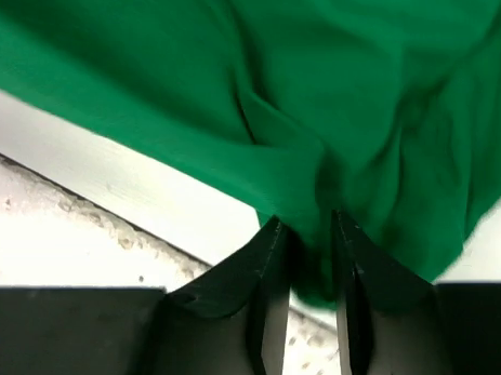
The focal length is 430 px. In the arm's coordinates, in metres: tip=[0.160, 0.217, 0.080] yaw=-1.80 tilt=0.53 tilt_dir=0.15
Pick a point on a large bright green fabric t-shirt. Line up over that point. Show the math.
Large bright green fabric t-shirt: pixel (366, 58)
Where the gripper would land: (311, 219)
Error right in the image: about 0.012 m
Error up in the image: about 0.048 m
Image right, in the arm's axes = (cos(yaw), sin(yaw)) = (cos(-1.80), sin(-1.80)) = (-0.227, -0.974)
Image up, in the arm's axes = (-sin(yaw), cos(yaw)) = (0.974, -0.227)
Move = error right * image right + error up * image up = 0.012 * (-0.227, -0.974) + 0.048 * (0.974, -0.227) = (0.044, -0.023) m
New position = tip + move = (0.160, 0.217) + (0.044, -0.023) = (0.204, 0.194) m
Distance to move = sqrt(0.044^2 + (-0.023)^2) = 0.050 m
Lined up before the move (within 0.02 m)? 0.050 >= 0.02, so no
